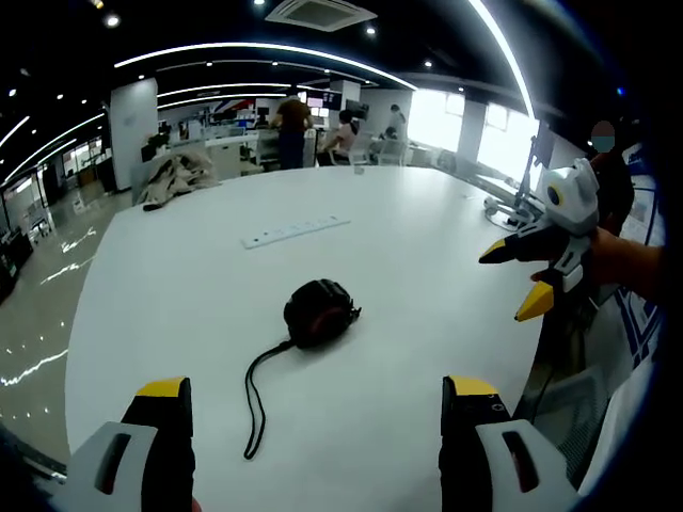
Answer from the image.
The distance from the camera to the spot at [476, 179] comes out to 2.62m.
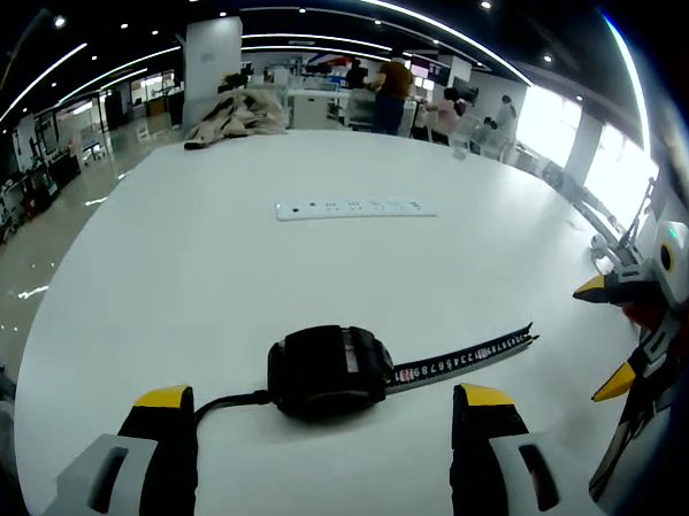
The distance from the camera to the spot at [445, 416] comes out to 0.18m.
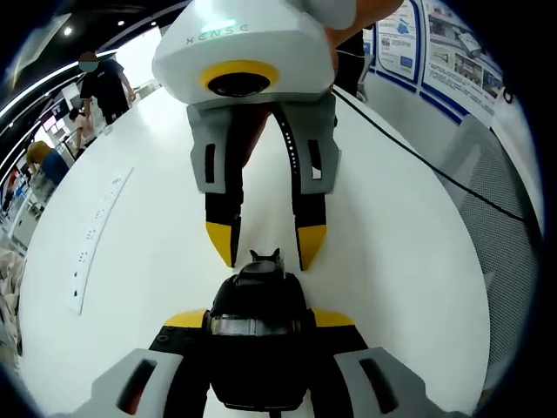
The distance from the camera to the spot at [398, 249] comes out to 0.16m.
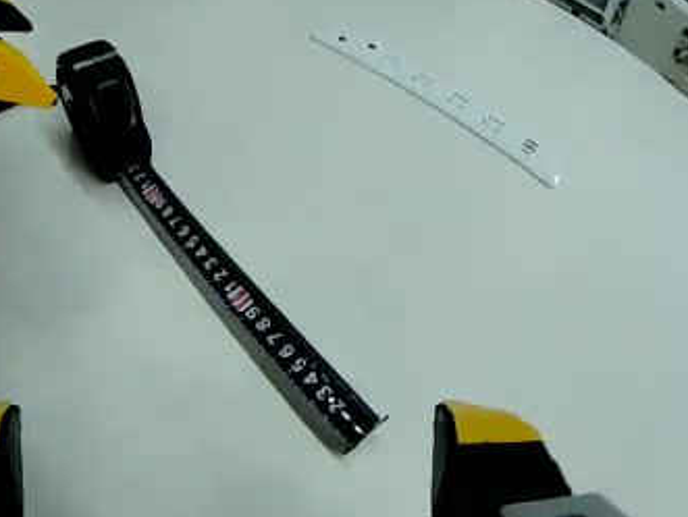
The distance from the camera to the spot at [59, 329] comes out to 0.21m.
